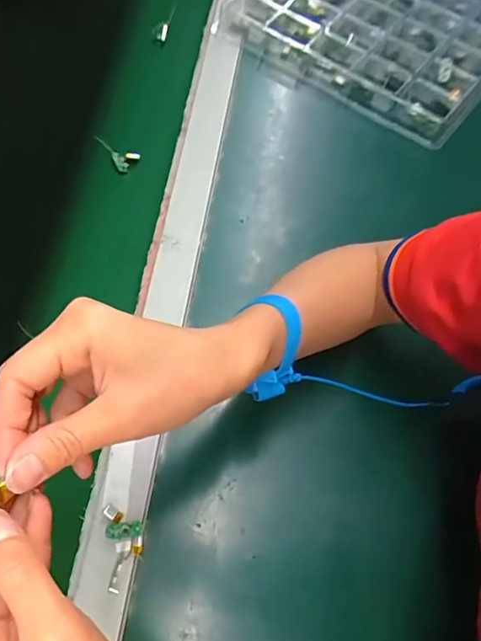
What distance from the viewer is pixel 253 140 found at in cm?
57.3

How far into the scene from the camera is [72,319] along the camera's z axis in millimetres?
204

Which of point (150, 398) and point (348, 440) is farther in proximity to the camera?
point (348, 440)

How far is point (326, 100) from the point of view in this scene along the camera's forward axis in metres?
0.615

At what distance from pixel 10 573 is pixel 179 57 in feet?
2.708

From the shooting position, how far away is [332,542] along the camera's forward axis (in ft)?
1.296

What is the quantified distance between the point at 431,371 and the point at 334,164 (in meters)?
0.252

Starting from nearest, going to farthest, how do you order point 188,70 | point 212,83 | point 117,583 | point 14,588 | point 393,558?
1. point 14,588
2. point 117,583
3. point 393,558
4. point 212,83
5. point 188,70

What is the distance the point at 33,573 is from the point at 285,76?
2.005 ft

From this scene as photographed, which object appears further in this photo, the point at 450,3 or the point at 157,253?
the point at 450,3

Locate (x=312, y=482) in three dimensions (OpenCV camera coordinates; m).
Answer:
(0.059, 0.140, 0.406)

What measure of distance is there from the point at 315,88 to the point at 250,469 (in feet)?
1.443

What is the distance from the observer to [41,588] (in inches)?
6.16

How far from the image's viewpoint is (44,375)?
0.197 m

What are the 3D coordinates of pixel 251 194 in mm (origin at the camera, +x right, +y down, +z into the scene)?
(5, -120, 536)

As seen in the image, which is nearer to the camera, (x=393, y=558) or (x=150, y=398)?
(x=150, y=398)

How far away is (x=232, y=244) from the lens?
51.0 centimetres

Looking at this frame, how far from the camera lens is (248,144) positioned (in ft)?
1.854

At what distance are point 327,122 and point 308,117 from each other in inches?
0.84

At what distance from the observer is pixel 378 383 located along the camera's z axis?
17.15 inches

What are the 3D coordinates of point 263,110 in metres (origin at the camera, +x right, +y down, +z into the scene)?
(0.017, -0.223, 0.607)

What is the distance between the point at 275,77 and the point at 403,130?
0.521 feet

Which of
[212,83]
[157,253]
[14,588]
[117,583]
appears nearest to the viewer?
[14,588]
